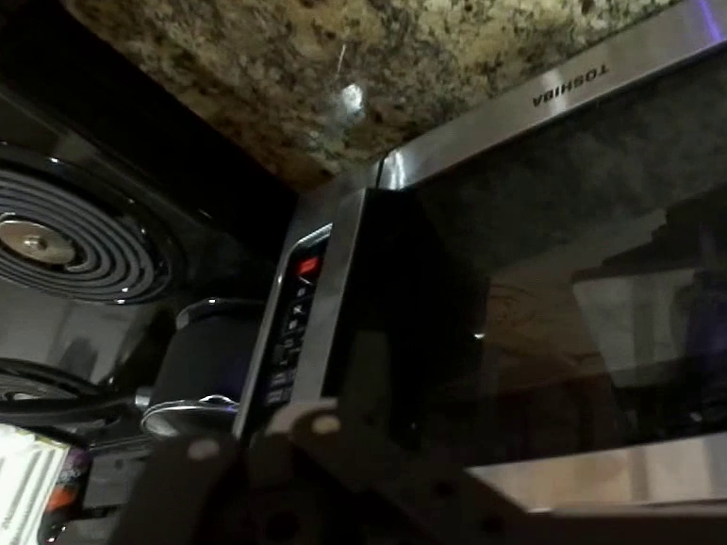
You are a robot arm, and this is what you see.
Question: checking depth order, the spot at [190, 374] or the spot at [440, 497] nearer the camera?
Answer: The spot at [440, 497]

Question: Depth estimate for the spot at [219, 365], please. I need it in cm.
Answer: About 65.2 cm

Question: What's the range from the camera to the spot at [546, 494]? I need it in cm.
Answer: About 27.2 cm

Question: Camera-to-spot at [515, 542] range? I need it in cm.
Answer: About 7.9 cm

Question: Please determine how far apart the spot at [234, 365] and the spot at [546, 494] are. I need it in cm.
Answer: About 42.1 cm

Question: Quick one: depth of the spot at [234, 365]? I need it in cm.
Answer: About 64.7 cm

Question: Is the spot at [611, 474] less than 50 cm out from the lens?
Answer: Yes

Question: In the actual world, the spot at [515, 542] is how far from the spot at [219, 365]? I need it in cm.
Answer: About 59.4 cm

